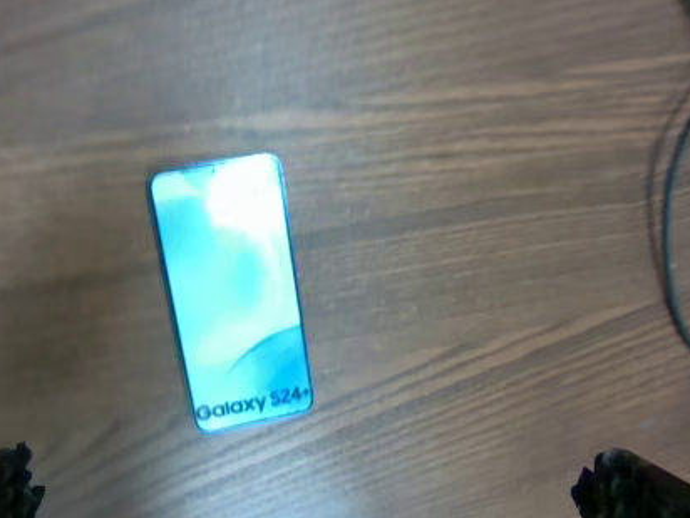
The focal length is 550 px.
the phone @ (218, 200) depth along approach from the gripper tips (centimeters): 22.6
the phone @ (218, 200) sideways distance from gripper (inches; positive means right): -1.6
